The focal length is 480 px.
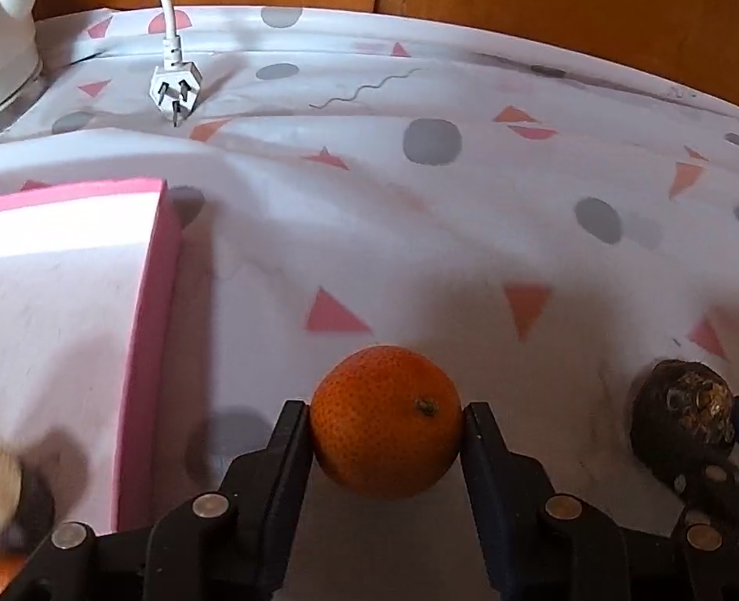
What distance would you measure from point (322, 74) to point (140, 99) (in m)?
0.12

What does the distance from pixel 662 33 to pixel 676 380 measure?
338mm

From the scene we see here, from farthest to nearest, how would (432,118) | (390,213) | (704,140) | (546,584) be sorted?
1. (704,140)
2. (432,118)
3. (390,213)
4. (546,584)

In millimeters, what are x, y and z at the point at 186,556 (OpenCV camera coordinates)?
(-28, 40, 63)

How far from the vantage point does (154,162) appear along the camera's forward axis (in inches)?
8.22

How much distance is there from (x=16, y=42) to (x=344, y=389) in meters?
0.35

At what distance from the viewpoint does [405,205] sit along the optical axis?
8.71 inches

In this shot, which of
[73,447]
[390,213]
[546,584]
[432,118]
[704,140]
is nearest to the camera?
[546,584]

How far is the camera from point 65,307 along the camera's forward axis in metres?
0.16

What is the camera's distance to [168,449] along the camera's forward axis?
0.14 m

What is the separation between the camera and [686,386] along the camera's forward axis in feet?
0.47

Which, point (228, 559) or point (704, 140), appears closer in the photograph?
point (228, 559)

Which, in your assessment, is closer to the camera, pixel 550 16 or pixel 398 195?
pixel 398 195

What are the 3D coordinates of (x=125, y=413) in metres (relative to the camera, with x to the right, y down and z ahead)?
(-0.063, 0.029, 0.111)

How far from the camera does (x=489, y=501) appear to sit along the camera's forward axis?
0.08 meters

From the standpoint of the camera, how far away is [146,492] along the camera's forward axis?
0.12 metres

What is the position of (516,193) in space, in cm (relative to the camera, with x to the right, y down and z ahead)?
(7.6, -5.6, 23.8)

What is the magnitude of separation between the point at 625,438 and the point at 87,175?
270 mm

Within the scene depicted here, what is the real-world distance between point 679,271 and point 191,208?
24.7 cm

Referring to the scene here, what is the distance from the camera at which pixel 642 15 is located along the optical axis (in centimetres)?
30.4

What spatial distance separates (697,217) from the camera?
0.25 m

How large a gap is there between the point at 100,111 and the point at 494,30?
30.3cm

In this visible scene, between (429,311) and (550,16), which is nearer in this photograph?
(429,311)
